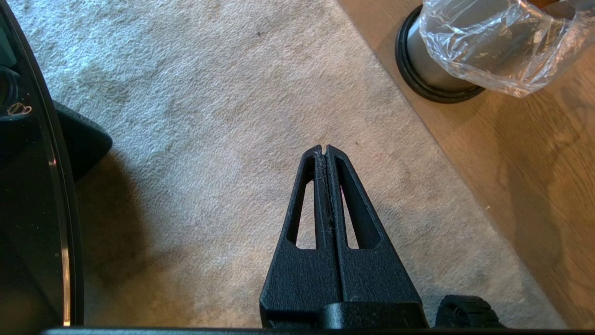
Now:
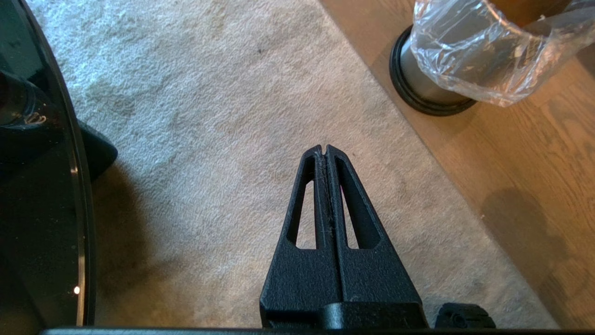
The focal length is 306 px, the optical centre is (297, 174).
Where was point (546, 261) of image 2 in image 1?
[551, 252]
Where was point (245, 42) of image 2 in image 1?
[243, 24]
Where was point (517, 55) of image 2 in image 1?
[536, 40]
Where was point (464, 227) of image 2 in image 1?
[469, 218]
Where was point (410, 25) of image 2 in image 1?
[419, 5]
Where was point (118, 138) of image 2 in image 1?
[113, 126]
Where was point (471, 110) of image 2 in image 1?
[480, 97]
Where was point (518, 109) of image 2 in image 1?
[531, 97]
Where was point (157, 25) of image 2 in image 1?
[150, 6]
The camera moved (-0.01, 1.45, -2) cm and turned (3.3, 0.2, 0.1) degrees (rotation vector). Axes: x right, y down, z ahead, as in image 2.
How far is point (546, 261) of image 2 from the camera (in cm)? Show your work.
In image 1: (551, 252)
Lens distortion: small
With the camera's turn undone = (551, 252) rotated by (-3.3, -0.2, -0.1) degrees = (554, 270)
Disparity in y = 270 - 261 = 9 px, too small to triangulate
Depth by eye ≈ 66.5 cm
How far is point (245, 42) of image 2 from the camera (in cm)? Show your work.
In image 1: (243, 24)
Lens distortion: small
With the camera's turn undone = (243, 24) rotated by (-3.3, -0.2, -0.1) degrees = (243, 45)
Disparity in y = 45 - 42 = 3 px, too small to triangulate
Depth by eye ≈ 69.7 cm
